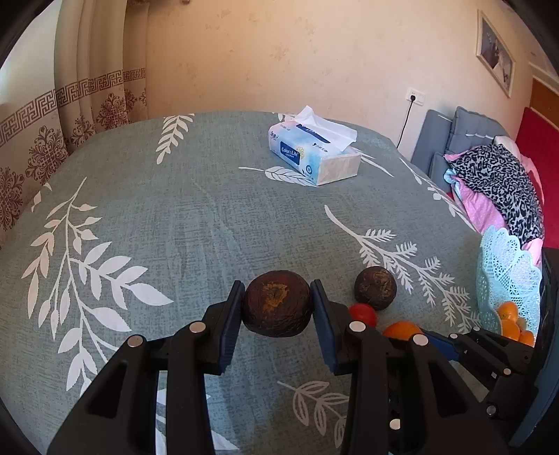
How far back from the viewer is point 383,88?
0.939m

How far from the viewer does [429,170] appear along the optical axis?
3.911 ft

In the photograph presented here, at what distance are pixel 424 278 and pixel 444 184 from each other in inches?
54.99

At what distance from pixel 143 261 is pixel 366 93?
1.289 metres

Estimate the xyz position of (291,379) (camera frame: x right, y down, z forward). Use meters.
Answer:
(0.010, 0.102, 0.123)

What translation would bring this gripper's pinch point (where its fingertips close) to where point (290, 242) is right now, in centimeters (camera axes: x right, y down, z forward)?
(1.4, -2.4, 8.0)

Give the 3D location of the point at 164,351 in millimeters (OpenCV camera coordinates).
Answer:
(-44, 47, 67)

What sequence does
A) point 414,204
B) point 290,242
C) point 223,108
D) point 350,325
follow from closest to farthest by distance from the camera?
point 350,325 → point 290,242 → point 414,204 → point 223,108

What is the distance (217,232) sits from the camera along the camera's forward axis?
20.6 cm

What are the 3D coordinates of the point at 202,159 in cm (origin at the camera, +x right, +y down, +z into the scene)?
(-11.2, -10.8, 29.7)

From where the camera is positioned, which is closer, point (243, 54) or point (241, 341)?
point (241, 341)

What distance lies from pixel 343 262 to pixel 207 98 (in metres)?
0.983

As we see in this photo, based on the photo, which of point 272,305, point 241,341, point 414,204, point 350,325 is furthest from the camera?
point 414,204

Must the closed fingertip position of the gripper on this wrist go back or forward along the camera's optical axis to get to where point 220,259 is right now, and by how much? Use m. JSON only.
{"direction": "forward", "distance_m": 0.056}

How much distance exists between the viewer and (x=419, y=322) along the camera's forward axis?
0.160m

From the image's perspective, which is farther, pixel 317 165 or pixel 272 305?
pixel 317 165

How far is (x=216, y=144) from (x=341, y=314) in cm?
32.7

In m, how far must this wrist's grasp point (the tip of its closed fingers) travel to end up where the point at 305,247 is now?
0.085

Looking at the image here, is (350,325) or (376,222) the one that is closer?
(350,325)

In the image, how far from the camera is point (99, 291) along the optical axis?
138 millimetres

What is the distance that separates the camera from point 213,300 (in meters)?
0.158

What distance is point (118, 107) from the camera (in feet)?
1.465

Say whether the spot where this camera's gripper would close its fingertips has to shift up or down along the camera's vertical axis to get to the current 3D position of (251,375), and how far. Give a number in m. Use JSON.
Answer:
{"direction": "down", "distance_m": 0.063}

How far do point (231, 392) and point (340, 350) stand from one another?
93mm

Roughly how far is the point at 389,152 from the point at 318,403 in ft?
1.615

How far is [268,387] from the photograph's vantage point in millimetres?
117

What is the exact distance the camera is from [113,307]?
13.3 centimetres
